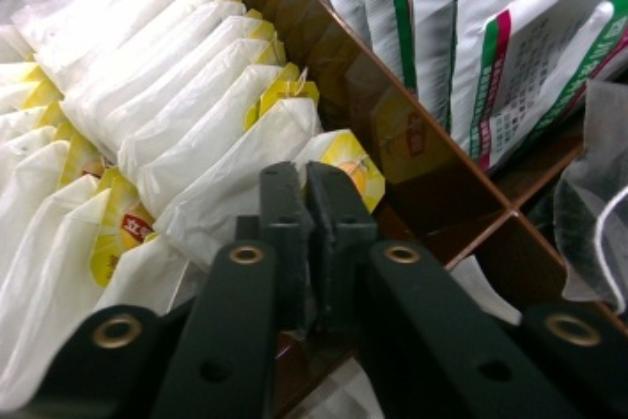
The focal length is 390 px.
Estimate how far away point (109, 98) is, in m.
0.098
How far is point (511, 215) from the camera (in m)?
0.082
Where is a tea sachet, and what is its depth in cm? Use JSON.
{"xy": [240, 183], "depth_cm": 10.3}
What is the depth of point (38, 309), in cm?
9.0
